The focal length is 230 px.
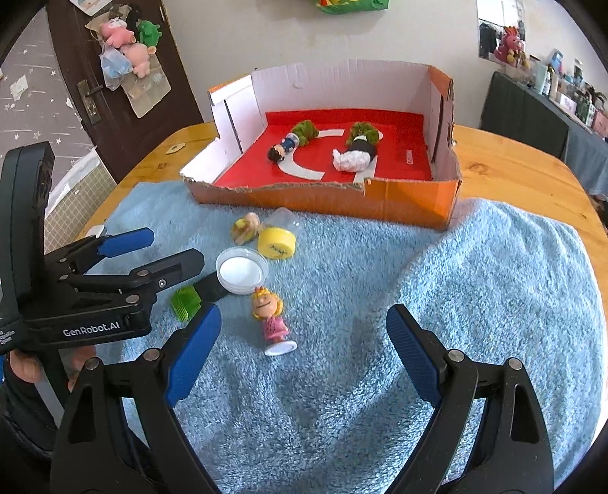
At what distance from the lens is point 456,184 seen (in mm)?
139

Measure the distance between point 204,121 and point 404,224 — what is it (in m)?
1.742

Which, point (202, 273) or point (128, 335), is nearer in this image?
point (128, 335)

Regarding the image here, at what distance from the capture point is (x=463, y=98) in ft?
2.728

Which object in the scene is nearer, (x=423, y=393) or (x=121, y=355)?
(x=423, y=393)

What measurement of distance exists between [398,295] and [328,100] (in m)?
0.300

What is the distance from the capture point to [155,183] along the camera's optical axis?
33.3cm

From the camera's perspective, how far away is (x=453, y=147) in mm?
173

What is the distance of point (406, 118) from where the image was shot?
28.1 centimetres

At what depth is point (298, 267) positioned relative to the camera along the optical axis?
0.183m

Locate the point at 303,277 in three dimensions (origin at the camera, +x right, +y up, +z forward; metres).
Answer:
(0.001, -0.026, 0.177)

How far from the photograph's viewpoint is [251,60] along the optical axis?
1.021 m

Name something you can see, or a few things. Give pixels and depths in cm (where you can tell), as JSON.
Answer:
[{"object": "pink-dressed doll", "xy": [271, 319], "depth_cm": 14.8}, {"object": "clear white lid", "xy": [241, 271]}, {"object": "round wooden table", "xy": [513, 171]}, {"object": "yellow cap", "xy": [276, 243], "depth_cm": 17.2}, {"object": "dark door", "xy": [136, 133], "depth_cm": 95.8}, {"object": "open cardboard box", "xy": [399, 203], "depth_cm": 16.6}]

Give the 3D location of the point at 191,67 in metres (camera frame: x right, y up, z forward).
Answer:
(-0.732, 1.162, 1.097)

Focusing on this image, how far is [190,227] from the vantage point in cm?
24.0

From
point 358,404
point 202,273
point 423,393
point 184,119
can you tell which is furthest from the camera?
point 184,119

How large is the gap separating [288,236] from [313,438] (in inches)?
5.58
